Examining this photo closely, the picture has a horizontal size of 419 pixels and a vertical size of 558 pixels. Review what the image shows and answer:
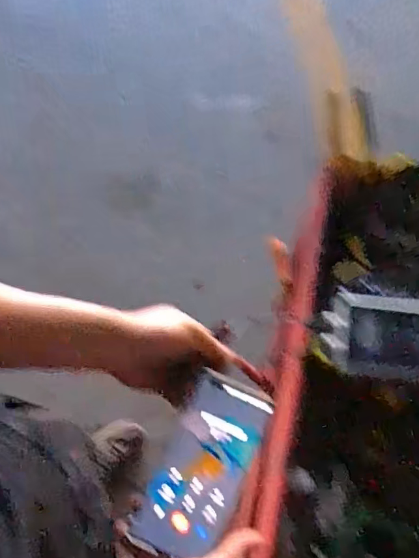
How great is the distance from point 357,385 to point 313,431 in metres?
0.080

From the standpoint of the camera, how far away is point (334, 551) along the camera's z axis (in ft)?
1.787

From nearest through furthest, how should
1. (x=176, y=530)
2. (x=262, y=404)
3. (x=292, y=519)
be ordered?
(x=176, y=530), (x=262, y=404), (x=292, y=519)

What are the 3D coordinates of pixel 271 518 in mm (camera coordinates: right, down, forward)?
(77, 296, 561)

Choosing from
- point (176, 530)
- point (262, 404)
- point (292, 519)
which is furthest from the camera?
point (292, 519)

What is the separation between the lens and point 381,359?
61.3cm

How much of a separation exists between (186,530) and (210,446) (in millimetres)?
73

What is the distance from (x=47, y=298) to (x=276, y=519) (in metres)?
0.373

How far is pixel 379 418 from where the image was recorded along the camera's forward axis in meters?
0.604

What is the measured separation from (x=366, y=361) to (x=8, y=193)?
0.504m

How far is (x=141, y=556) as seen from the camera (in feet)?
1.300

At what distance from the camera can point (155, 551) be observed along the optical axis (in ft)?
1.296

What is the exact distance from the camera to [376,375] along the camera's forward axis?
24.07 inches

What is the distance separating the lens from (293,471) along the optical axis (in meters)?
0.587

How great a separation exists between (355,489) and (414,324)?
0.219m

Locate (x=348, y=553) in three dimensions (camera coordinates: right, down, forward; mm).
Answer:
(166, 330, 543)

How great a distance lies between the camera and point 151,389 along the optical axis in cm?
49.8

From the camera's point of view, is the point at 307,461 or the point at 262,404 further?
the point at 307,461

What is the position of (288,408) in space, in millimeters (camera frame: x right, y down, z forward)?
(103, 173, 606)

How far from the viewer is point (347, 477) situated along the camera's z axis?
0.586 m

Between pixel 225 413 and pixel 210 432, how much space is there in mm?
22
